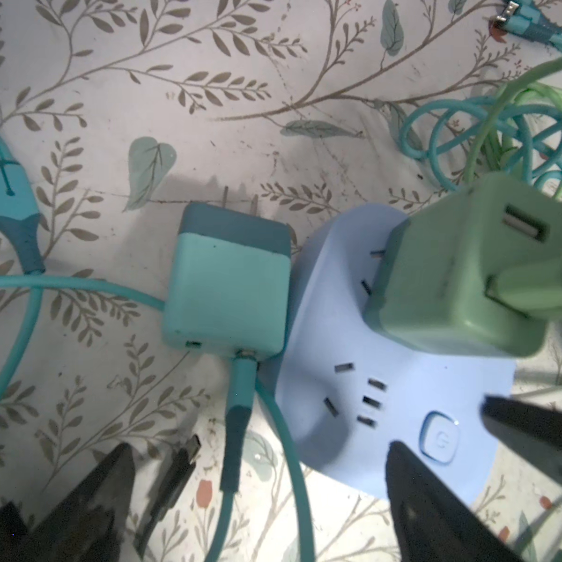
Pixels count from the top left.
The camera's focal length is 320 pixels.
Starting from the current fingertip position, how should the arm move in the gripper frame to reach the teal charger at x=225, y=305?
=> Left by 0.010 meters, up by 0.034 meters and forward by 0.028 meters
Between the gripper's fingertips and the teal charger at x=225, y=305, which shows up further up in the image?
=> The teal charger at x=225, y=305
